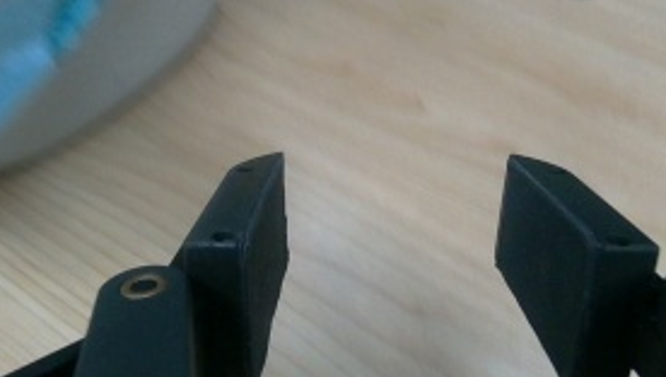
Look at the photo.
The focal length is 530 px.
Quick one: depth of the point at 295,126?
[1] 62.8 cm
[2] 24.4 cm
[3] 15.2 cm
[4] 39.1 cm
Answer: [2] 24.4 cm
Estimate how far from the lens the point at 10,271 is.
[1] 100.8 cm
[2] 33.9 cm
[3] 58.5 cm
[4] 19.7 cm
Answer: [4] 19.7 cm
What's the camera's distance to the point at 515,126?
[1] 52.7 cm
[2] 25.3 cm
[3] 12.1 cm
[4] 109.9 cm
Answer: [2] 25.3 cm
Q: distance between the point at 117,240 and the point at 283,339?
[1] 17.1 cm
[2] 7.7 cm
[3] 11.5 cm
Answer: [2] 7.7 cm
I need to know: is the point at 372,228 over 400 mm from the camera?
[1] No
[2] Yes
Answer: [1] No
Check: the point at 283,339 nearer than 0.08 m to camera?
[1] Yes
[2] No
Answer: [2] No
